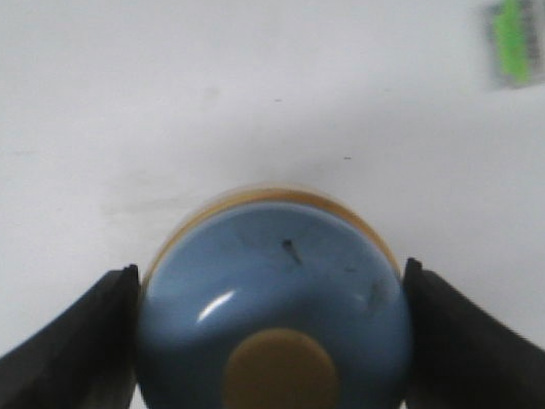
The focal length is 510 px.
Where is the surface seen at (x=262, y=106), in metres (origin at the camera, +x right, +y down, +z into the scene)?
(-0.004, -0.041, 0.209)

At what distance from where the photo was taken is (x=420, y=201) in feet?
0.69

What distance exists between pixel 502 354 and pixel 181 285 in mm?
54

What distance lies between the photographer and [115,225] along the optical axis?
0.682ft

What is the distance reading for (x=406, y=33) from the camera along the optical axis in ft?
0.69

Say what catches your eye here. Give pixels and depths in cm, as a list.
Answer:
- green-capped switch (542, 27): 17.3 cm
- bell (275, 320): 8.6 cm

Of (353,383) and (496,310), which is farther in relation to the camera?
(496,310)

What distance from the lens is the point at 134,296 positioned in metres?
0.12

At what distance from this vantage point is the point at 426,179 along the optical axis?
212 mm

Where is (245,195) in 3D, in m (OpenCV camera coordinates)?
(-0.006, -0.002, 0.106)

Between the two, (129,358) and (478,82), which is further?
(478,82)

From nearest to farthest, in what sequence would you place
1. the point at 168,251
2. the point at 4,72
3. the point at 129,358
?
the point at 129,358
the point at 168,251
the point at 4,72

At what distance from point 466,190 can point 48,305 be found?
0.18 meters

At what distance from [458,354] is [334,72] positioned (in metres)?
0.15

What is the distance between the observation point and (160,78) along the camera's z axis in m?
0.21

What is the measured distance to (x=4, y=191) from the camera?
0.21 meters

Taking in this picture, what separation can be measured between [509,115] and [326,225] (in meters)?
0.15

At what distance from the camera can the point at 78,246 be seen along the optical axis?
0.680 feet
